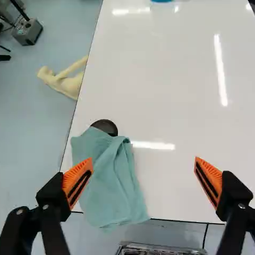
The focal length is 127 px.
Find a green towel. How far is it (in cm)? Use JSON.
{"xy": [111, 183], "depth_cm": 25.9}
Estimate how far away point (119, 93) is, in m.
0.364
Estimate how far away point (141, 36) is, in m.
0.440
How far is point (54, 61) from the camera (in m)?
1.545
